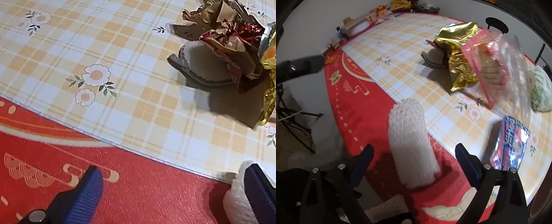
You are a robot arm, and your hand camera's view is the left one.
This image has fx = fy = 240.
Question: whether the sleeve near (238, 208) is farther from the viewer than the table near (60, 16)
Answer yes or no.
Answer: no

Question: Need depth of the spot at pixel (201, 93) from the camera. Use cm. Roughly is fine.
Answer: around 33 centimeters

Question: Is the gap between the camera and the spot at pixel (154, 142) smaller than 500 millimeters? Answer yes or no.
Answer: yes

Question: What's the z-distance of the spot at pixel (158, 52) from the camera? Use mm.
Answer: around 358 millimeters

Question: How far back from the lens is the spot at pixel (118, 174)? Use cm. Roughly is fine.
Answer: around 26 centimeters

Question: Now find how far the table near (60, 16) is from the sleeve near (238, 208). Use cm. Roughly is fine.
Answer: around 40 centimeters

